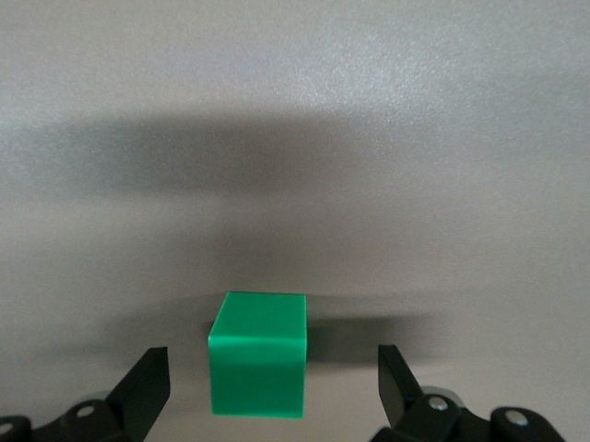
The Euclidean distance from the gripper fingertips to the small bright green solid cube is 3.8 centimeters.
